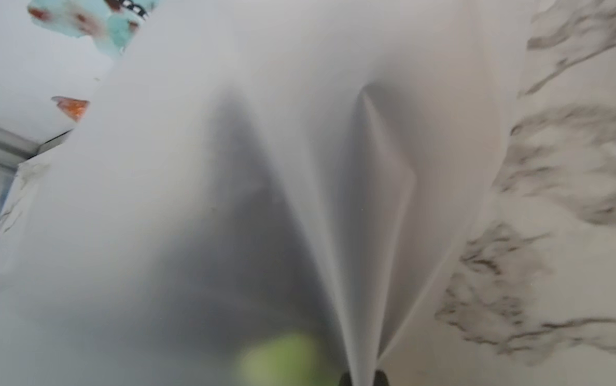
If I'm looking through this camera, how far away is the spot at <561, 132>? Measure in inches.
4.9 inches

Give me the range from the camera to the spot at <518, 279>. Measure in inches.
4.6 inches

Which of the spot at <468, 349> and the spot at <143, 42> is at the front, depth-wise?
The spot at <468, 349>

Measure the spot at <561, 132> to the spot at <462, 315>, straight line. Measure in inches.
3.0 inches

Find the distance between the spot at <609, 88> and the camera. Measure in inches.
4.7 inches

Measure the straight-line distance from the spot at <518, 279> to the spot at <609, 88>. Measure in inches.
3.1 inches

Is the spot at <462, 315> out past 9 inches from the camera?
No

